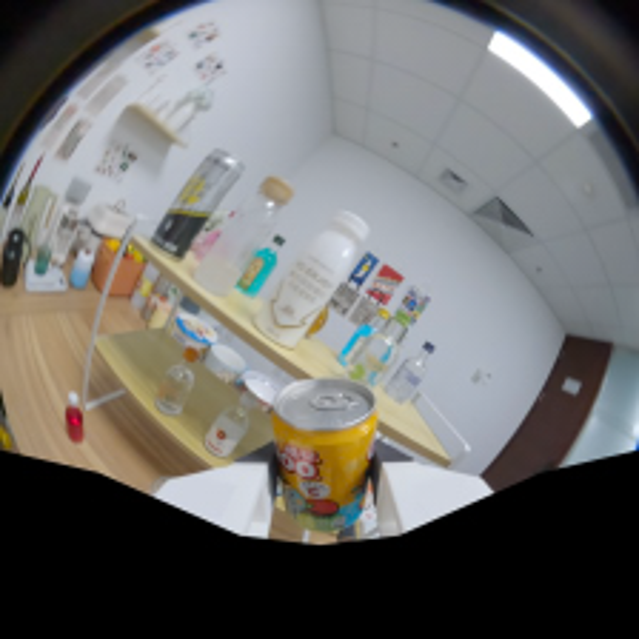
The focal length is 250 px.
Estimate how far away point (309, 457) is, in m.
0.089
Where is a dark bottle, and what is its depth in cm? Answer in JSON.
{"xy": [198, 203], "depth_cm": 24.0}
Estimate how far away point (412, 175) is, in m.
1.945
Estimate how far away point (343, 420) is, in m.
0.091
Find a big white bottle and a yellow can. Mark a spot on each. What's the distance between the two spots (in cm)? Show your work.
Big white bottle: pixel (318, 278), depth ≈ 23.0 cm
Yellow can: pixel (326, 455), depth ≈ 8.8 cm
Difference across the image ≈ 9.3 cm
Depth difference = 23.0 - 8.8 = 14.2 cm
Distance = √(difference across the image² + depth difference²) = √(9.3² + 14.2²) = 17.0 cm
